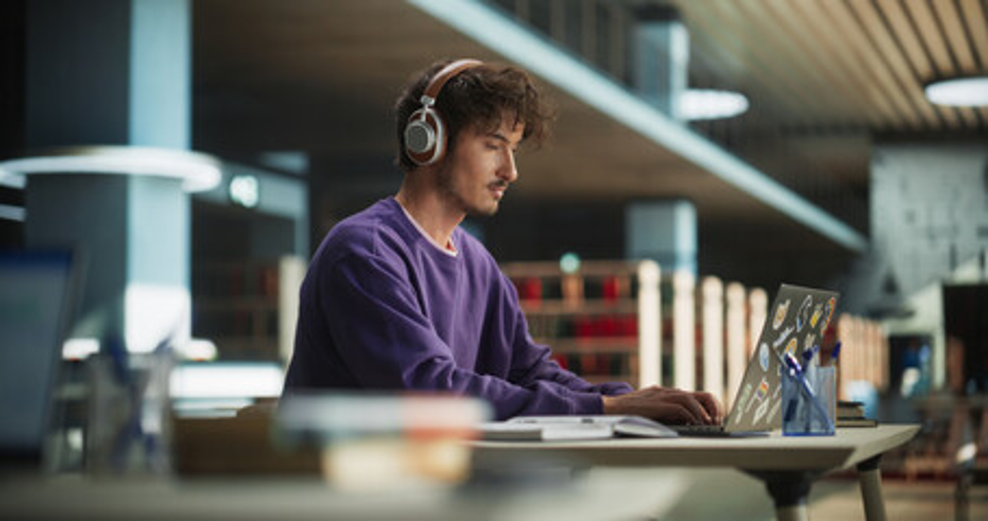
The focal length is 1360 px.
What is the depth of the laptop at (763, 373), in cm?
184.9
